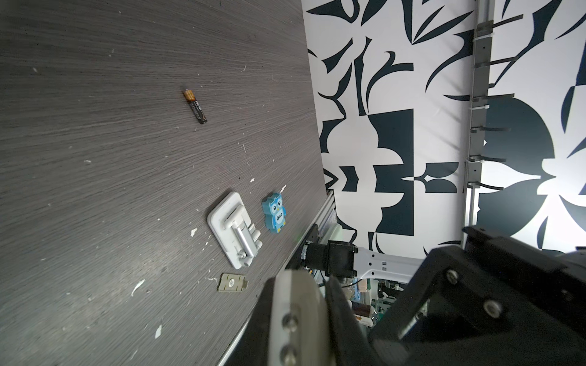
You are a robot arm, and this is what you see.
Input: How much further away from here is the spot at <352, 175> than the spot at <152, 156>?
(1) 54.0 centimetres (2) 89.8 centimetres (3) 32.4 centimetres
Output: (1)
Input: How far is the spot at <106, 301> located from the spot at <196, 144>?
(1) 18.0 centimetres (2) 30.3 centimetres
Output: (1)
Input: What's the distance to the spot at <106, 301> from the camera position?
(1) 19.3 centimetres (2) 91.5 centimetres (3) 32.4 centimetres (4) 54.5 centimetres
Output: (1)
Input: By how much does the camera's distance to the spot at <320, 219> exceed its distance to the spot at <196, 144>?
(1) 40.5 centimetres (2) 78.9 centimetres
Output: (1)
